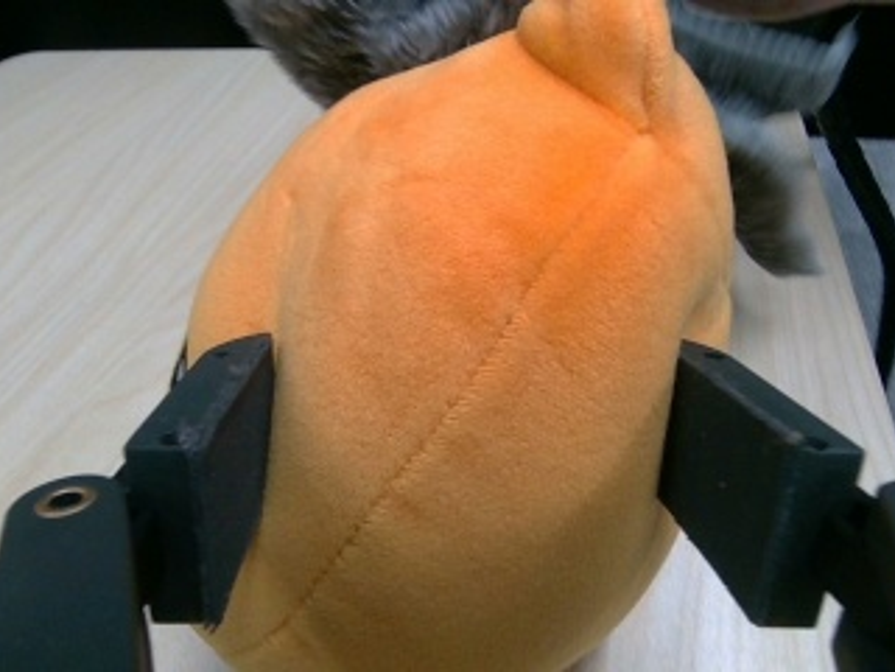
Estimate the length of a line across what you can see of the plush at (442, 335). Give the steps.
Physical size ≈ 9.0 cm
Opposite edges: (188, 335), (728, 335)
Apparent size = 728 - 188 = 540 px
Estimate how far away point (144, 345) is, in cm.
23.7
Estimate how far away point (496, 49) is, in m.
0.090
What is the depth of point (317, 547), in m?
0.081
